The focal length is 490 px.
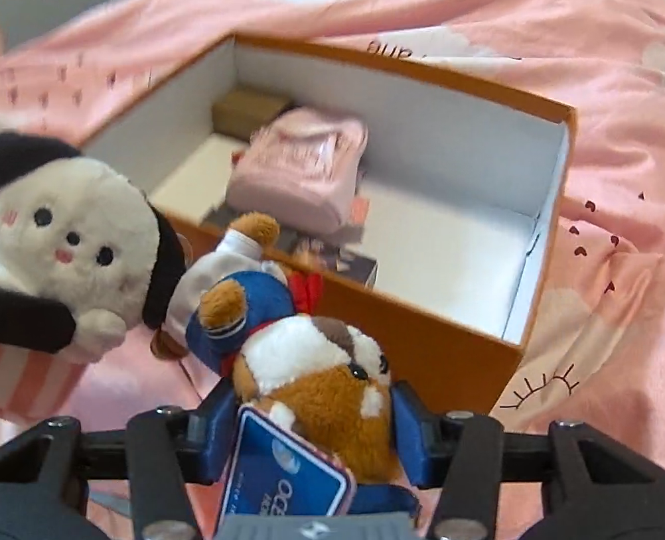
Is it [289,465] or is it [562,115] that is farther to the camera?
[562,115]

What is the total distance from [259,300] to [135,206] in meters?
0.06

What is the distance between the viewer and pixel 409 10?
0.53m

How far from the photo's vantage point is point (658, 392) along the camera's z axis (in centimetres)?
21.8

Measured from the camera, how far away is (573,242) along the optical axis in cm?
36.5

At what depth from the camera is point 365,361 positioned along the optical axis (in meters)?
0.13

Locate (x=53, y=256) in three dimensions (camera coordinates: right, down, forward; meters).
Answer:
(-0.097, -0.005, 0.155)

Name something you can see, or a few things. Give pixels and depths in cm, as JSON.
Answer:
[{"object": "orange box", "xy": [425, 355], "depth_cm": 22.9}, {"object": "brown-and-white plush dog", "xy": [324, 389], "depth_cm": 11.6}, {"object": "blue tag", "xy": [285, 475], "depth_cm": 10.2}]

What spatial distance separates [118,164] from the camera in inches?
13.33

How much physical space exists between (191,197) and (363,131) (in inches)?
5.83

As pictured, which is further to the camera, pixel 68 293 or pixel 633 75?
pixel 633 75

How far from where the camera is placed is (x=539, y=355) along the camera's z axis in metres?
0.32

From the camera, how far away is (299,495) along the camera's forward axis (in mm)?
99

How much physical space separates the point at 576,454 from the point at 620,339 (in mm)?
266

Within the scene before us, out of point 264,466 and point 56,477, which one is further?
point 264,466

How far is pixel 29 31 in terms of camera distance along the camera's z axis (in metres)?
1.18

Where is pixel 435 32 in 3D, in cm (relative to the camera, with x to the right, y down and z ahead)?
(11.9, -27.2, 51.8)

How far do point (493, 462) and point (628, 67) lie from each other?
562 mm
